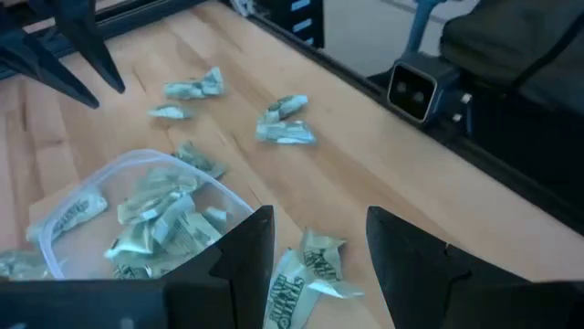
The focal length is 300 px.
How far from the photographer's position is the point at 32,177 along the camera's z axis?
0.913 ft

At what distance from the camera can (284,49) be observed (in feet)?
1.215

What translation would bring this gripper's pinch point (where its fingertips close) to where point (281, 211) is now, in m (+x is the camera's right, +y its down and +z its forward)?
(-0.020, 0.014, 0.114)

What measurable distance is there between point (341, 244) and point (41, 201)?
263 mm

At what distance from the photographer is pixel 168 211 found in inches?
7.65

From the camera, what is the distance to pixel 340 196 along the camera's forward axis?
0.226 metres

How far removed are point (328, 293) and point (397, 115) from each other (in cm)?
17.2

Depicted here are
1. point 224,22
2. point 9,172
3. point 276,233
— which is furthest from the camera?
point 224,22

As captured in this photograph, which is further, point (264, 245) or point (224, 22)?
point (224, 22)

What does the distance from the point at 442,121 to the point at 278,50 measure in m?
0.219

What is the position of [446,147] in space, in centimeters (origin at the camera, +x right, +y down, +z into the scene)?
(12.6, -1.6, 24.4)

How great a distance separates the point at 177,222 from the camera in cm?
20.1

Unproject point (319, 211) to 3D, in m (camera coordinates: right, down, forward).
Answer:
(0.019, 0.033, 0.220)

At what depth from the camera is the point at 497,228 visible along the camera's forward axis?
196 mm

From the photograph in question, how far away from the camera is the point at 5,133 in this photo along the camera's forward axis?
32.5cm

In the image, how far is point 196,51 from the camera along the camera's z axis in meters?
0.393

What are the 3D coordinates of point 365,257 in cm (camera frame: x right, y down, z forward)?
(4.7, 5.9, 19.4)

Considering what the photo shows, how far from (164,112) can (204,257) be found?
271 millimetres

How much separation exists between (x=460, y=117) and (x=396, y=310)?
20.3 centimetres

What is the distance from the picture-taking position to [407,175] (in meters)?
0.231

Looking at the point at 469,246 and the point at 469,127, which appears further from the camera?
the point at 469,127

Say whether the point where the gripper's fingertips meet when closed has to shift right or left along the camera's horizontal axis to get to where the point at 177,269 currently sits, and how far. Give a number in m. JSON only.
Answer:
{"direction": "left", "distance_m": 0.035}

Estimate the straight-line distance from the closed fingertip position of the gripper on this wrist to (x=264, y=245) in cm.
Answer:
3.2

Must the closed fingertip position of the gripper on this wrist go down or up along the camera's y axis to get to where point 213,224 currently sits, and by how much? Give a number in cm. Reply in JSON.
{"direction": "down", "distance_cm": 2.1}

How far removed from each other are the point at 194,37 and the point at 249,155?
0.255m

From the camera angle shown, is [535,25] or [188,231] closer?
[188,231]

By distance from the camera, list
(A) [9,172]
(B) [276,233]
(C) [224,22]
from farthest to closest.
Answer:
(C) [224,22]
(A) [9,172]
(B) [276,233]
